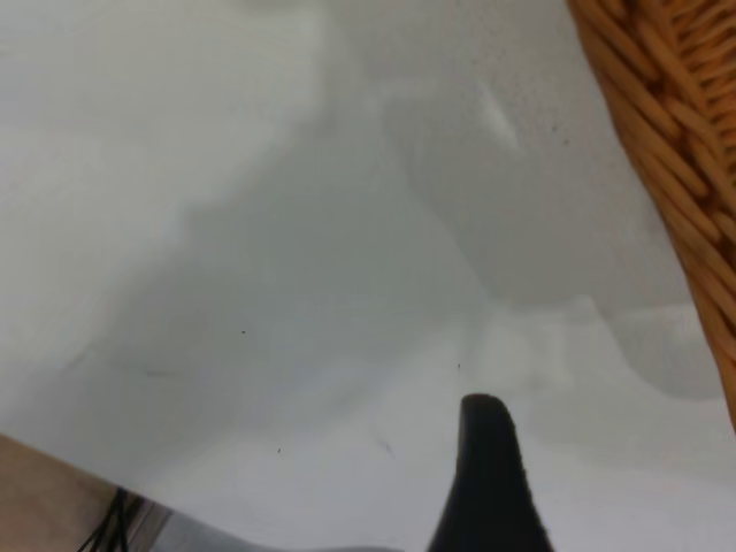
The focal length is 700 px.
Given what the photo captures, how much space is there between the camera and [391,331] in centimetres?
21.2

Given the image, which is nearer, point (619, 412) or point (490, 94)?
point (490, 94)

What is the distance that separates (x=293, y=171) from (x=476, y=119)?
0.167ft

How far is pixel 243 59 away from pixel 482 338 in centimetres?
10.5

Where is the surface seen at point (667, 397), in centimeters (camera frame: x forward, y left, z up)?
(22.8, -9.4, -3.7)

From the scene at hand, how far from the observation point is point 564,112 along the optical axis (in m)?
0.190

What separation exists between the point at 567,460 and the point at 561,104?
0.117m

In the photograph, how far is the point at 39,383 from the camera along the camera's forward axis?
213mm

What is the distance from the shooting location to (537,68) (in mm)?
184

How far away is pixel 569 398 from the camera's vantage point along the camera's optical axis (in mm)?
225

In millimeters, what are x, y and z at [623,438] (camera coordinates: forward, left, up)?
(232, -81, -51)

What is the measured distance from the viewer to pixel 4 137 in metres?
0.177

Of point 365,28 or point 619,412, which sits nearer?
point 365,28

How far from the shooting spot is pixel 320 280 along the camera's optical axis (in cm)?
20.3

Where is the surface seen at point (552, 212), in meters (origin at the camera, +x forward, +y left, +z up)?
(0.200, -0.050, 0.020)

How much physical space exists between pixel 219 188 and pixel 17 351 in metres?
0.080

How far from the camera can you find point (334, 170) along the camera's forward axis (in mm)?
190

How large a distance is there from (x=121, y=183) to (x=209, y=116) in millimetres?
30

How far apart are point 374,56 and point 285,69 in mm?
23

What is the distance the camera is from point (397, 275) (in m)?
0.204
